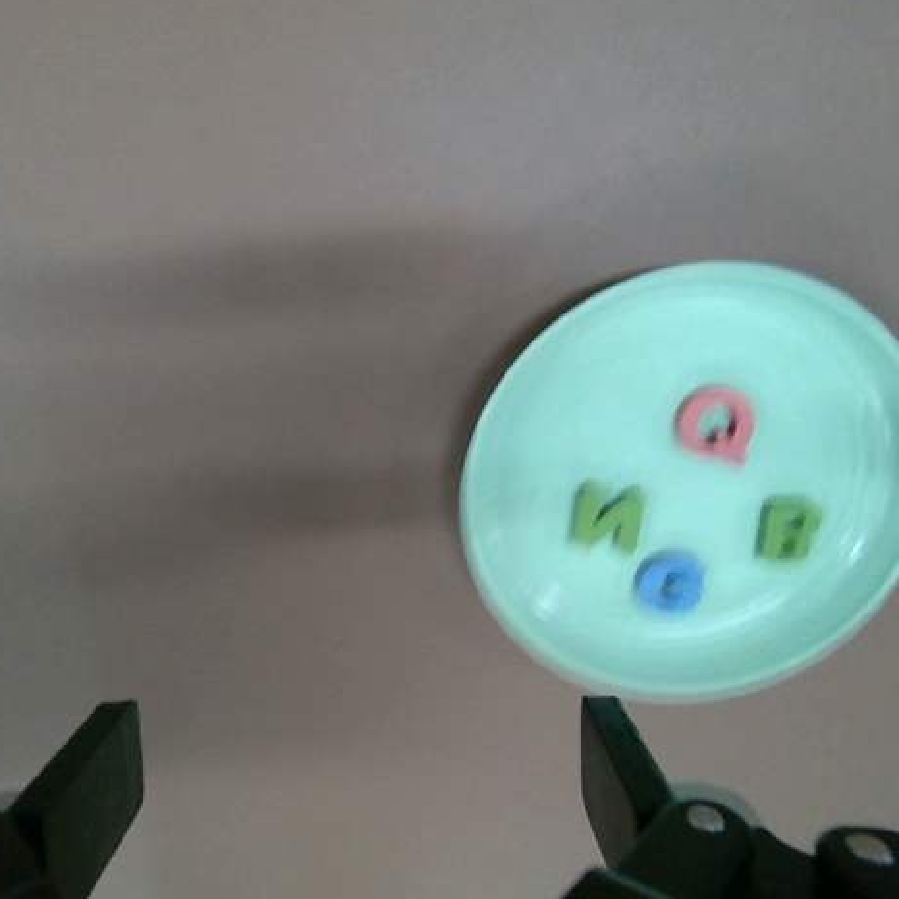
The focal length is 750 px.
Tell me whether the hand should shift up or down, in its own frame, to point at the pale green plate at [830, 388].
up
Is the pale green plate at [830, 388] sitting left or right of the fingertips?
right
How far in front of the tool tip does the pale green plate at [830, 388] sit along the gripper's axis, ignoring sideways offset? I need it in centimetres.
16.8
